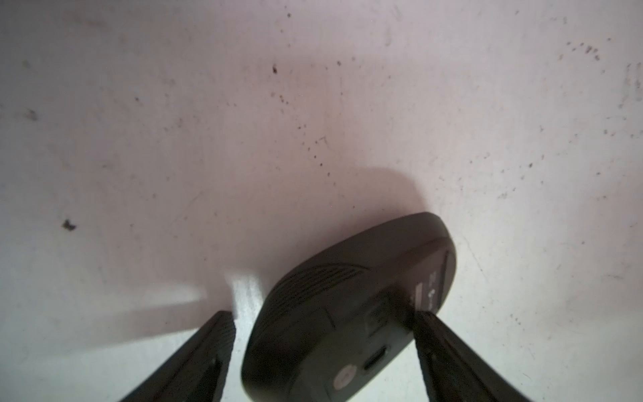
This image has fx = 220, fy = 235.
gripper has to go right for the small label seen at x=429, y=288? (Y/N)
Y
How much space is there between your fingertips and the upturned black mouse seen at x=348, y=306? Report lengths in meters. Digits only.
0.028
